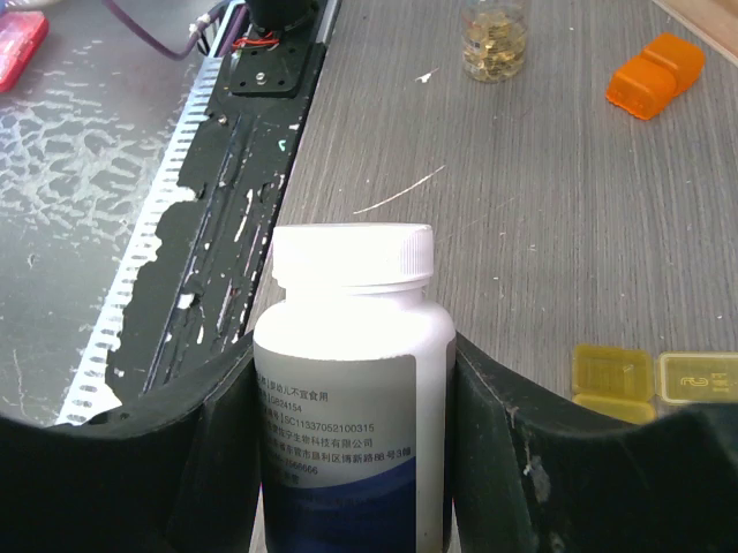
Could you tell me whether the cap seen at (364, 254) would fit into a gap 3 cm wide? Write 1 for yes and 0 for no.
1
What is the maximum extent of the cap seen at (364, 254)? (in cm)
Approximately 3.6 cm
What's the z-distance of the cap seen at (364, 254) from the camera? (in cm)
Approximately 9.2 cm
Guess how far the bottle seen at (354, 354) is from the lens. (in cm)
Approximately 9.0 cm
